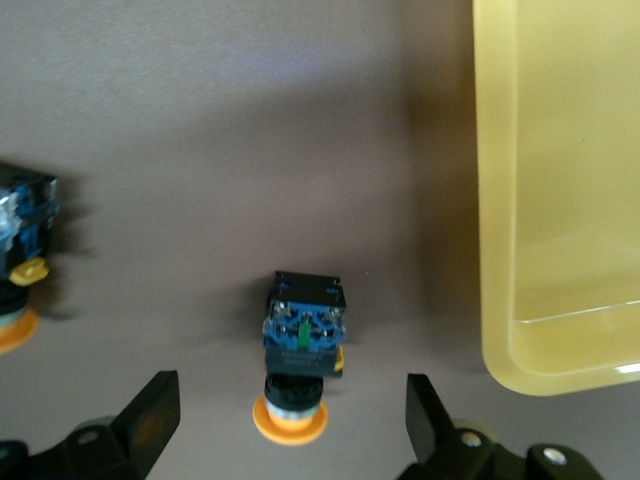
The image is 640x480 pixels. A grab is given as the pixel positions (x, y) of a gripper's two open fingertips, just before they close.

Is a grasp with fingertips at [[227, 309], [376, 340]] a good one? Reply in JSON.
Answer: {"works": true}

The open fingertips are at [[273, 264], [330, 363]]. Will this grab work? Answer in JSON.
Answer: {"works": true}

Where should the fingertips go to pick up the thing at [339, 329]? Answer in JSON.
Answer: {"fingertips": [[242, 311], [365, 318]]}

